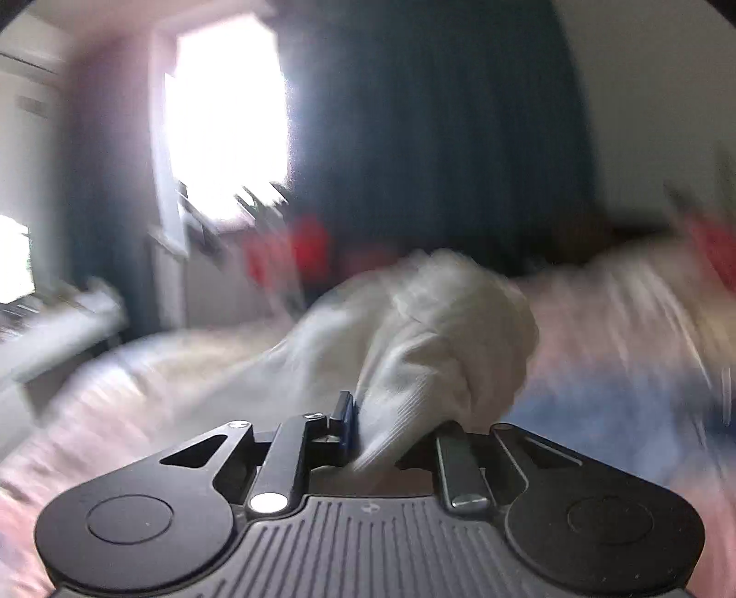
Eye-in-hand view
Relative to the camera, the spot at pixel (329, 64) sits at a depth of 4 feet.
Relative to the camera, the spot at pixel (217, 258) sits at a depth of 5 feet.
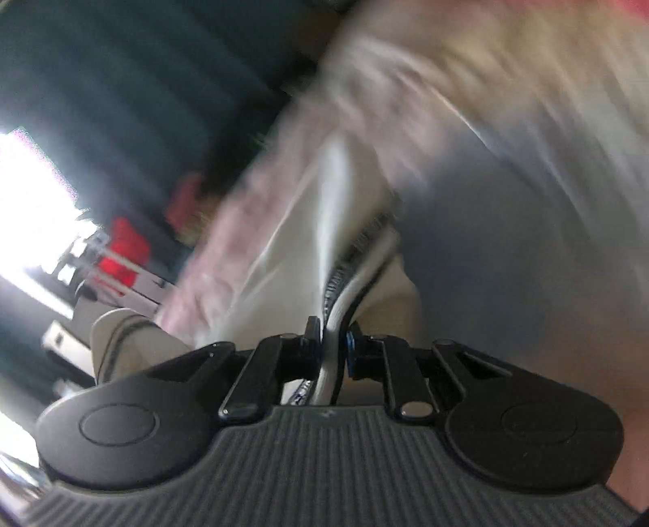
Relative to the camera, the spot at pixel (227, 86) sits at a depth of 4 feet.
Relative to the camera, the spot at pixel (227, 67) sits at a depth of 4 feet.
